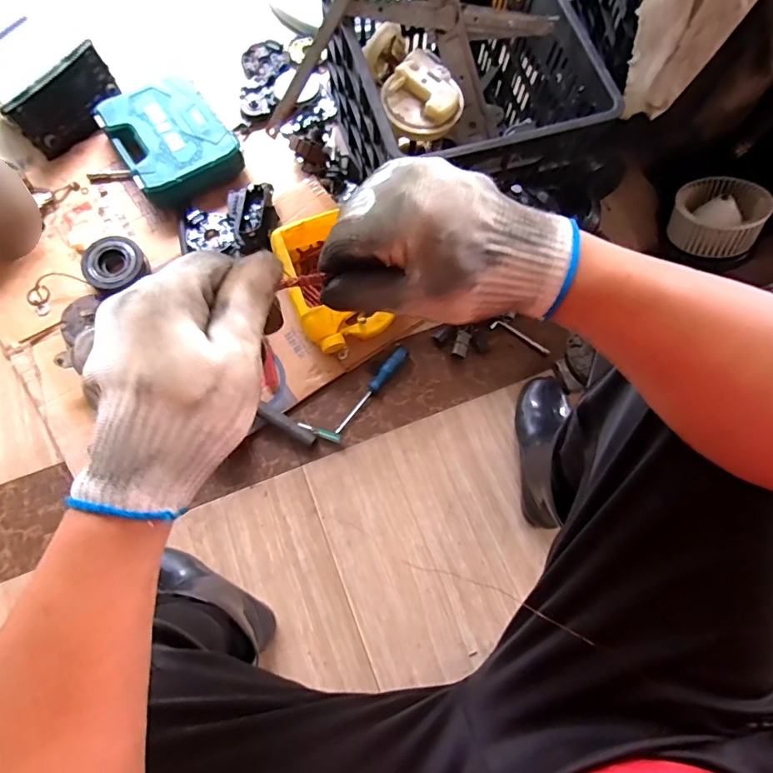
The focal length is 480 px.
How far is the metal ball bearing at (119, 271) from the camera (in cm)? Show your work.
Edges: (85, 280), (139, 247)
Physical size parallel to the image plane ~ 11.4 cm
Size in pixels = sqrt((139 - 85)**2 + (280 - 247)**2) = 63 px
Distance = focal length * physical size / size in pixels = 480 * 11.4 / 63 = 86.9 cm
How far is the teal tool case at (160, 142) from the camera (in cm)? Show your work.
Edges: (139, 88), (206, 192)
Physical size parallel to the image plane ~ 24.1 cm
Size in pixels = sqrt((206 - 139)**2 + (192 - 88)**2) = 124 px
Distance = focal length * physical size / size in pixels = 480 * 24.1 / 124 = 93.3 cm
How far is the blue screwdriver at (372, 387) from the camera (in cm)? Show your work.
Edges: (406, 348), (334, 432)
Physical size parallel to the image plane ~ 19.1 cm
Size in pixels = sqrt((406 - 334)**2 + (432 - 348)**2) = 111 px
Distance = focal length * physical size / size in pixels = 480 * 19.1 / 111 = 82.6 cm
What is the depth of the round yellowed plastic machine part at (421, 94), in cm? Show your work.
Edges: (395, 68), (453, 126)
Physical size parallel to the image plane ~ 12.1 cm
Size in pixels = sqrt((453 - 395)**2 + (126 - 68)**2) = 82 px
Distance = focal length * physical size / size in pixels = 480 * 12.1 / 82 = 70.8 cm
